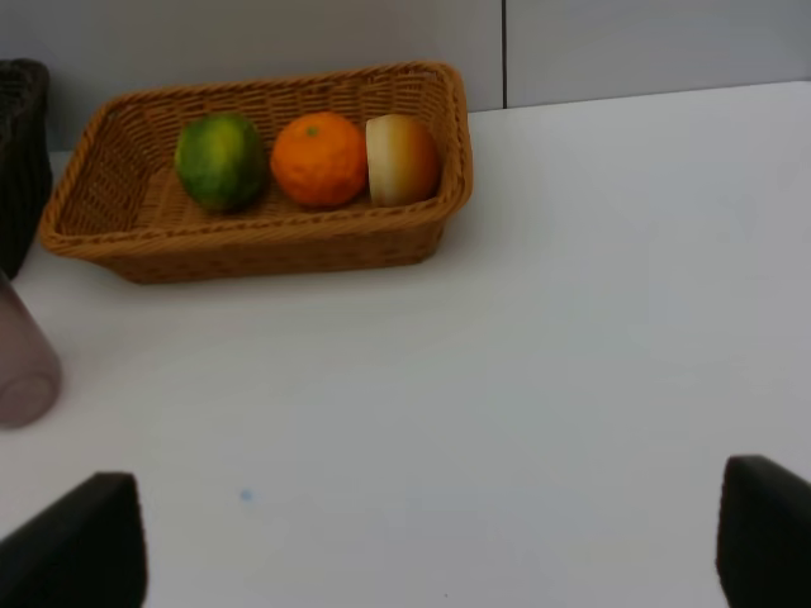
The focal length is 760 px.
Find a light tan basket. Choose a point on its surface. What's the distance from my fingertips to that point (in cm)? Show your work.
Where the fingertips would meet: pixel (432, 505), depth ≈ 12.0 cm
Light tan basket: pixel (255, 242), depth ≈ 44.1 cm
Ahead = object depth − fingertip depth = 44.1 − 12.0 = 32.1 cm
Right of the fingertips ≈ -9.0 cm
Down from the fingertips ≈ -6.9 cm
Total distance = √(ahead² + right² + down²) = √(32.1² + (-9.0)² + (-6.9)²) = 34.0 cm
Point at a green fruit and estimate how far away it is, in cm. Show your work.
Position in the image: (222, 160)
Edges: (205, 115), (237, 211)
Apparent size = √((237 − 205)² + (211 − 115)²) = 101 px
Actual size ≈ 6.6 cm
Distance = focal length × actual size ÷ apparent size = 760 × 6.6 ÷ 101 = 49.7 cm
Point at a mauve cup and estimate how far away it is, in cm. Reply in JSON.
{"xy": [23, 361], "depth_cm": 41.3}
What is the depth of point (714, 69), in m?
0.587
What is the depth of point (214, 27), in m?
0.547
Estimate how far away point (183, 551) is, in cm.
37.1
